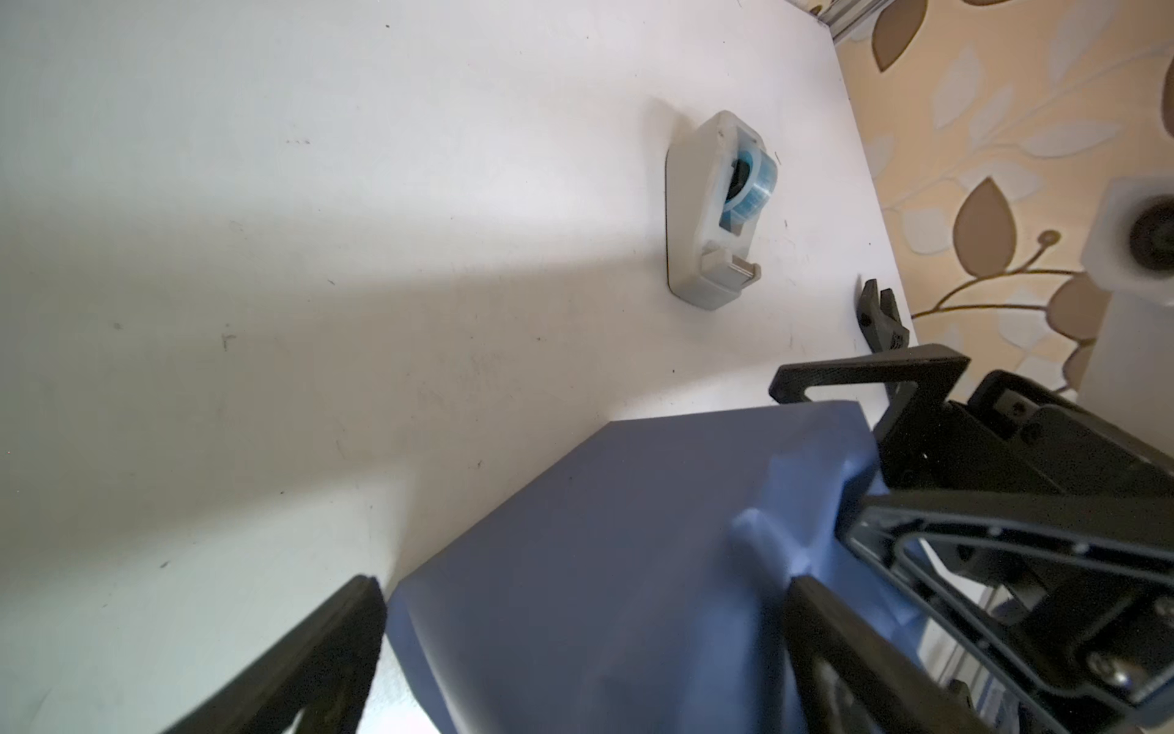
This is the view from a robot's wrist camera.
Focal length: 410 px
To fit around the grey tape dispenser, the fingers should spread 6.6 centimeters.
